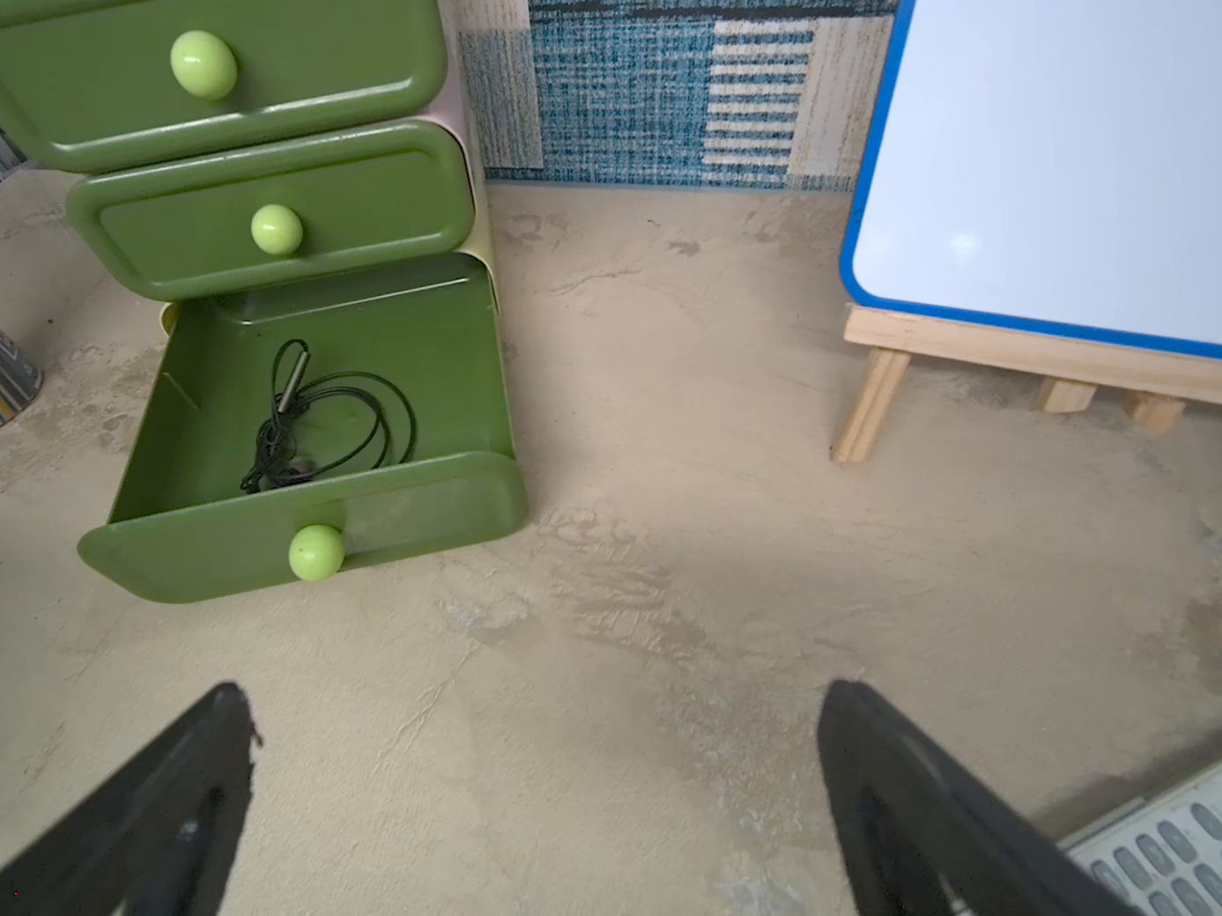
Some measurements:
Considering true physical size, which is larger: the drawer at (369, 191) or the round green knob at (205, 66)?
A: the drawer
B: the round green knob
A
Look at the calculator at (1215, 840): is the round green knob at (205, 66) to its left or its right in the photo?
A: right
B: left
B
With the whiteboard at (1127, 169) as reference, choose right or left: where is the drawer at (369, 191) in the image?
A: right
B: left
B
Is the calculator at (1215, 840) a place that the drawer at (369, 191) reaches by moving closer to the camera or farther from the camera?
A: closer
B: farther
A
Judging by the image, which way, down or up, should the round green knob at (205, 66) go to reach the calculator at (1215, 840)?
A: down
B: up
A
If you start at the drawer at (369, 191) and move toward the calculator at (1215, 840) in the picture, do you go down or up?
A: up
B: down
B
